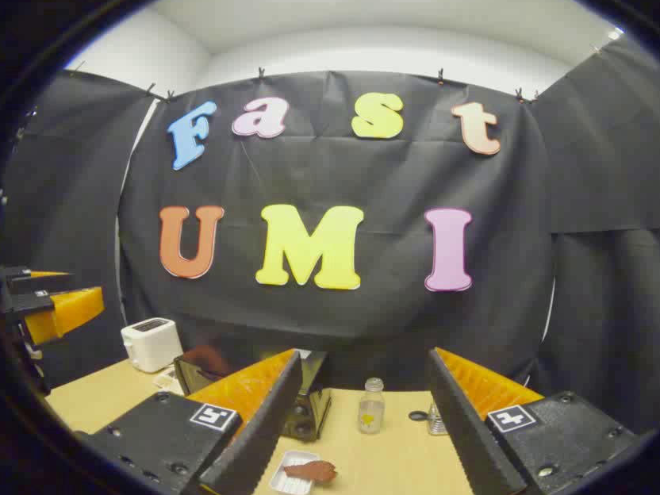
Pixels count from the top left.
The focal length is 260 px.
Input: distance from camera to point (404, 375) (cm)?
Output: 72.4 cm
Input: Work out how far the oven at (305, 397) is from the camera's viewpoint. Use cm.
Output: 40.4 cm
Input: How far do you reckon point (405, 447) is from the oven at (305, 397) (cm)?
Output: 28.9 cm
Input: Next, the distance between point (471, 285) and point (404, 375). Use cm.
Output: 40.8 cm
